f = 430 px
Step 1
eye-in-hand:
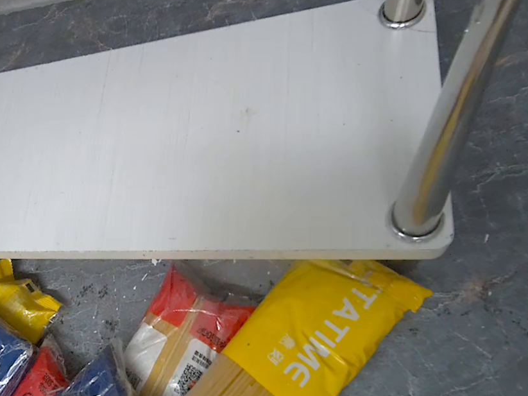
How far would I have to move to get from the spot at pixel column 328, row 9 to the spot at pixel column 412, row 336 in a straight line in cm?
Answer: 24.7 cm
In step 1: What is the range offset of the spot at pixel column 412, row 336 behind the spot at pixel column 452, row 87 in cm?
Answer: 14.8 cm
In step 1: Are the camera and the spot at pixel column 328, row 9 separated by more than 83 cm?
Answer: nope
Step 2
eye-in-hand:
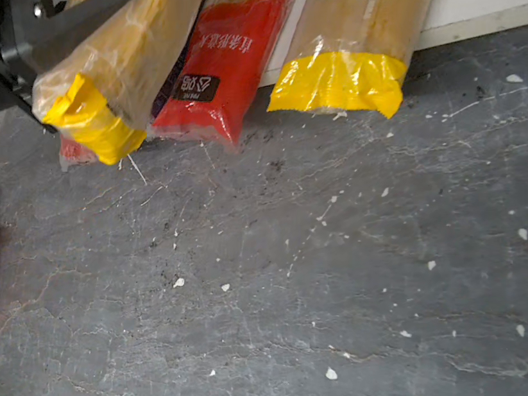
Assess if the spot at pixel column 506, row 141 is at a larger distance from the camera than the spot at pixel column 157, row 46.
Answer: yep
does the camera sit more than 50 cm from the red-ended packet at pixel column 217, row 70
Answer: nope
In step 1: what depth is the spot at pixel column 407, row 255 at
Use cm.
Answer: 31.2 cm
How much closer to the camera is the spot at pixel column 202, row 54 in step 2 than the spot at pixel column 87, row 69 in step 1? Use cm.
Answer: 5.8 cm
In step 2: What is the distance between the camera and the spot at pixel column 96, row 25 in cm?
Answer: 22.3 cm
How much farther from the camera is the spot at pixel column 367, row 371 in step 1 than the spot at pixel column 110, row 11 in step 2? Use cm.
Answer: 11.1 cm
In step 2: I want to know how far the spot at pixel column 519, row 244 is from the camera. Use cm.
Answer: 32.0 cm
